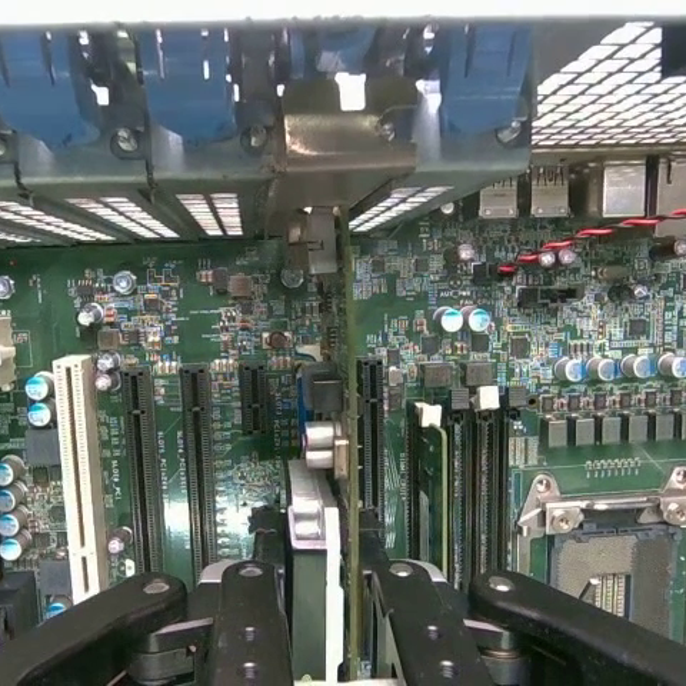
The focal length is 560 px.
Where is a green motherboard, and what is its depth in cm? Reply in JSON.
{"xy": [550, 329], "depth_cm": 20.8}
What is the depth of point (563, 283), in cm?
20.5
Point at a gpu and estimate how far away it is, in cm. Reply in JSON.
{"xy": [315, 532], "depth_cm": 12.2}
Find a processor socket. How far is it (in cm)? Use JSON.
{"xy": [613, 550], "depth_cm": 21.7}
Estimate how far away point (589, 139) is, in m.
0.159
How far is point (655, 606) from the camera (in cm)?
22.2
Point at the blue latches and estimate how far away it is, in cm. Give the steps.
Position in the image: (183, 79)
Opposite edges: (148, 90), (227, 81)
Size in pixels = √((227 − 148)² + (90 − 81)²) = 80 px
True size ≈ 1.1 cm
Distance = focal length × true size / size in pixels = 560 × 1.1 / 80 = 7.7 cm
